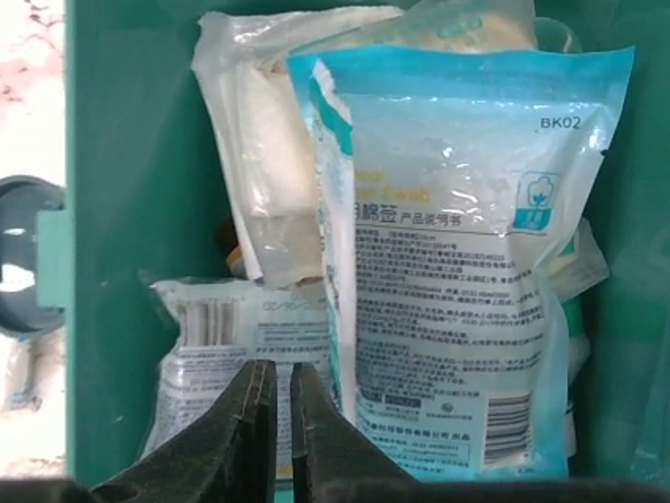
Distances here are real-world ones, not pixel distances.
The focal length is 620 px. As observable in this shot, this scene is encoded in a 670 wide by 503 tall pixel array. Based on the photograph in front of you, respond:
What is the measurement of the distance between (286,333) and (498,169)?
8.5cm

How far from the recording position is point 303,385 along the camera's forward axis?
0.123 m

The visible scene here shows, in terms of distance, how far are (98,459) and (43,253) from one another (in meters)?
0.063

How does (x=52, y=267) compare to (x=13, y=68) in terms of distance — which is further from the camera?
(x=13, y=68)

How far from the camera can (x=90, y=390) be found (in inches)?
6.81

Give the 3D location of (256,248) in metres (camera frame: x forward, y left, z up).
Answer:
(0.219, 0.028, 0.001)

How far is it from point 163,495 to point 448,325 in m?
0.133

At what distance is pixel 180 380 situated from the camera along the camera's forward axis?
0.624ft

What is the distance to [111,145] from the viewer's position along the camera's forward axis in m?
0.185

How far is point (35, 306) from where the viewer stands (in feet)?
0.593

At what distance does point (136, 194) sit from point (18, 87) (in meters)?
0.166

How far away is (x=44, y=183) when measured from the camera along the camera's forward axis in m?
0.180

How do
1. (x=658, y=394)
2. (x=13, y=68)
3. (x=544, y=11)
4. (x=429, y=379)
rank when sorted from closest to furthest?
(x=658, y=394) → (x=429, y=379) → (x=544, y=11) → (x=13, y=68)

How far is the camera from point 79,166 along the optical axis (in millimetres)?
169

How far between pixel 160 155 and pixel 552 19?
0.525 feet

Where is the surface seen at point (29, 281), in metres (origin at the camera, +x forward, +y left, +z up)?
(0.181, 0.092, -0.009)

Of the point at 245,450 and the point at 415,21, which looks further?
the point at 415,21

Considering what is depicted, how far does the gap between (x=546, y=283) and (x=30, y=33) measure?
27.9cm

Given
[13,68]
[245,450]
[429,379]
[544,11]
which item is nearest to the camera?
[245,450]

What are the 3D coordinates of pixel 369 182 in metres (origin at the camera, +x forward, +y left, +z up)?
(0.189, -0.010, 0.021)

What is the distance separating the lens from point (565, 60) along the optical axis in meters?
0.168

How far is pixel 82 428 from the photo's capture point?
6.70 inches
